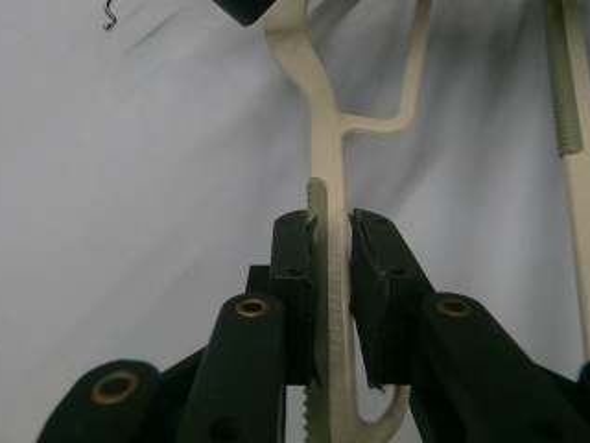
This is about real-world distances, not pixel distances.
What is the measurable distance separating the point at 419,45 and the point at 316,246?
0.429 feet

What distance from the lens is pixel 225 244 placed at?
16.3 cm

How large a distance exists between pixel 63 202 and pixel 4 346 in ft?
0.209

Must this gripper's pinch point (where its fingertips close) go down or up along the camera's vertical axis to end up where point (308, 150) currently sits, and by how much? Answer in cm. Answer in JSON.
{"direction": "up", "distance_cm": 3.9}

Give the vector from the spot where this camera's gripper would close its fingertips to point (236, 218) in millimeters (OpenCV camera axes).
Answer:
(-32, -9, 54)

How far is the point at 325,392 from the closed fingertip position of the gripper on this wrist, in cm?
4.0

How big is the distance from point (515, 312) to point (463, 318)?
90mm

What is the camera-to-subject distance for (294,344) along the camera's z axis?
7.8cm

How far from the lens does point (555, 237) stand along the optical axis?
150 mm

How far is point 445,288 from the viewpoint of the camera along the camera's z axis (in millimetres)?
147

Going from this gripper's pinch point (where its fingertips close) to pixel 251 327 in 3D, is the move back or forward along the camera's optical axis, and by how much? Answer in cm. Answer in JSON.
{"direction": "back", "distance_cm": 4.9}

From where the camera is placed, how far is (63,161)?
18.9 centimetres

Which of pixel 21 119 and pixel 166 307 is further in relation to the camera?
pixel 21 119

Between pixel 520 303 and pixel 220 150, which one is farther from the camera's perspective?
pixel 220 150

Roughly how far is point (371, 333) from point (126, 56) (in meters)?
0.205

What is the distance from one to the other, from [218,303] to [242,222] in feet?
0.114

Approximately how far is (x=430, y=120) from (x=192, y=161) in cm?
10.8

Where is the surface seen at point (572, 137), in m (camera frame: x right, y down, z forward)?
(0.080, -0.024, 0.115)

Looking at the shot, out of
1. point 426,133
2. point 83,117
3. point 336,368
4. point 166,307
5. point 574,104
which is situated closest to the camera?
point 336,368

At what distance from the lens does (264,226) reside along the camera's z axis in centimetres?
16.4

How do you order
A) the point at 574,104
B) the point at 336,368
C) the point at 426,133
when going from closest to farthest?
1. the point at 336,368
2. the point at 574,104
3. the point at 426,133

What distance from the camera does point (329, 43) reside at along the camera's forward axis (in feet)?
0.664

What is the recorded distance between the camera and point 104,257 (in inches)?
6.53

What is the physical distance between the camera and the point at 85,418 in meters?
0.050

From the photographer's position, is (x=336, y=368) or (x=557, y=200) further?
(x=557, y=200)

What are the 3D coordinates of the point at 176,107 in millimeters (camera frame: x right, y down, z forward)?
(-59, -56, 196)

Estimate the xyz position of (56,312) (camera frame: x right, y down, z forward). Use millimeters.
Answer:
(-95, 36, 157)
